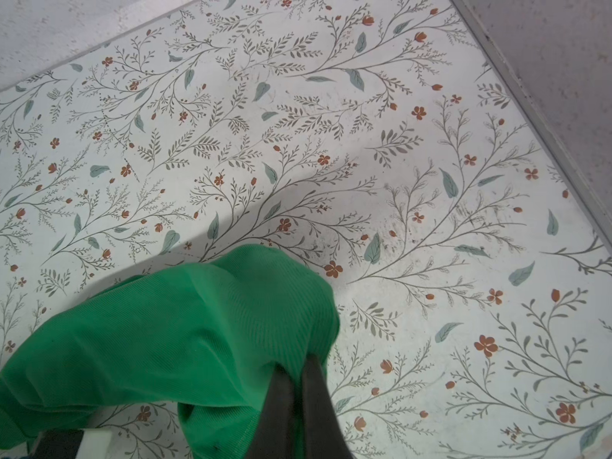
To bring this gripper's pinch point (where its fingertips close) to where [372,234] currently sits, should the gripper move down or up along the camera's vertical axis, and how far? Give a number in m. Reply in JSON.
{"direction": "up", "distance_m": 0.043}

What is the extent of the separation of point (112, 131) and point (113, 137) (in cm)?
1.0

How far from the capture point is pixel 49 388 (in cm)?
25.5

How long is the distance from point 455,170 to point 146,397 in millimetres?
405

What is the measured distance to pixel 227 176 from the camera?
0.331 metres

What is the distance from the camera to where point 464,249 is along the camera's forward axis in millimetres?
278

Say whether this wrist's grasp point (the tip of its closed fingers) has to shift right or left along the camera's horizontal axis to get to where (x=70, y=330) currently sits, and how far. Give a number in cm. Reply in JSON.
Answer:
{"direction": "left", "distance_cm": 23.1}

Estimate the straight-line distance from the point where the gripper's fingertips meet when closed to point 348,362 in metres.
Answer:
0.198

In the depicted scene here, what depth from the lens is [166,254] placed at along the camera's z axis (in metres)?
0.319

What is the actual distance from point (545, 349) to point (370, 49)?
1.226 ft

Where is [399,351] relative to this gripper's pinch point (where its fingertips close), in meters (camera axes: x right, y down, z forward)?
(0.099, 0.068, 0.171)

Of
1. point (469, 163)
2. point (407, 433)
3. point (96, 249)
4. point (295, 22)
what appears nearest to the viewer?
point (407, 433)

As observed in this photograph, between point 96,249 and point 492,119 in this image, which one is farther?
point 96,249

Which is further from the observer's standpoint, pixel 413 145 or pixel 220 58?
pixel 220 58

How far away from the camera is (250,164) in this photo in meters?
0.330

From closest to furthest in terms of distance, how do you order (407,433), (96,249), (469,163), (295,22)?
(407,433), (469,163), (96,249), (295,22)

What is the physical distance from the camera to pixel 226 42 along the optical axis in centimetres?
37.6

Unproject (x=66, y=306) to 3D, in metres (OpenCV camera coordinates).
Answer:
(-0.307, 0.093, 0.321)

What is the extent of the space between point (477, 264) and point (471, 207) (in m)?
0.059

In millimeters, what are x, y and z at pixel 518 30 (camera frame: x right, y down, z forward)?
(277, -242, 335)

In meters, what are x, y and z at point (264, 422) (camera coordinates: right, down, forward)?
(-0.010, 0.045, 0.064)

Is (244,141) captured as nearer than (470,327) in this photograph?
No

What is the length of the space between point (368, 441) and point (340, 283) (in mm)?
142

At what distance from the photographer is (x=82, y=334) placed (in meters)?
0.249

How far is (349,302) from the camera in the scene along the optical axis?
0.924ft

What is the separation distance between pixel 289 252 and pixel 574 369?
0.950 feet

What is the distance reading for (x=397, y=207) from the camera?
296 millimetres
